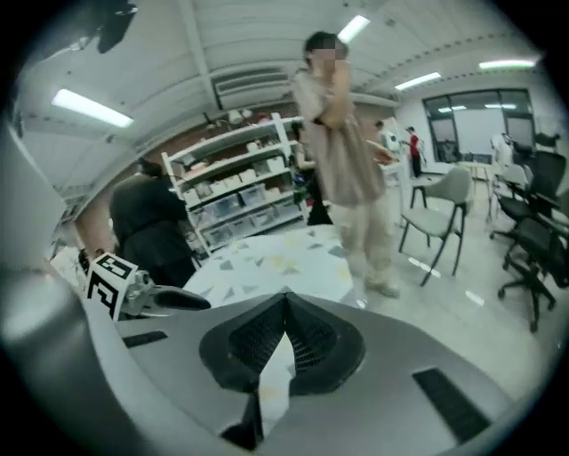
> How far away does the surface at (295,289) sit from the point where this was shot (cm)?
Close to 37.0cm.
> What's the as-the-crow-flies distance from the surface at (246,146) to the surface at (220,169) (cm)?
Roughly 78.7cm in a straight line.
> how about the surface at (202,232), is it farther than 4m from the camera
Nope
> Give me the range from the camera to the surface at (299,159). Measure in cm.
The surface at (299,159) sits about 156.8cm away.
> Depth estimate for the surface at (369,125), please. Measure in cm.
299.0cm from the camera.
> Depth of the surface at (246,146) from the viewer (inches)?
Its depth is about 95.8in.
